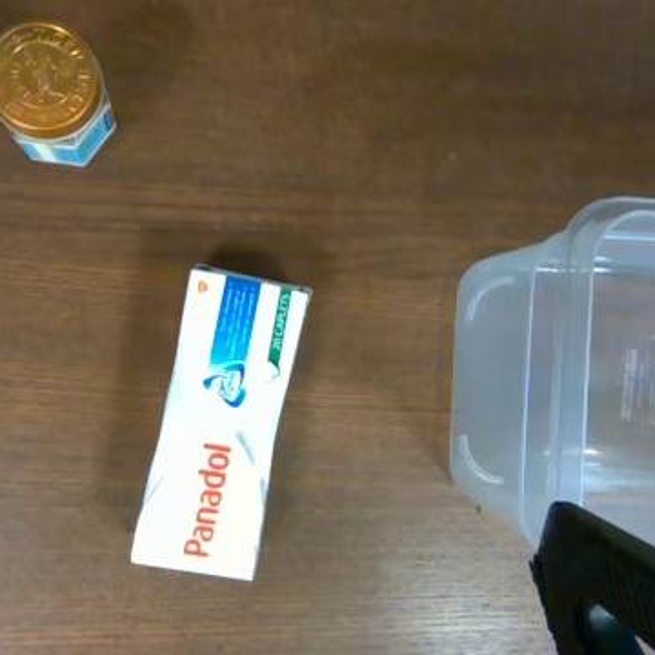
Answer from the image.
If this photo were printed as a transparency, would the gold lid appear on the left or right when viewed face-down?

Right

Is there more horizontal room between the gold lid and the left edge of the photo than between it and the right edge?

No

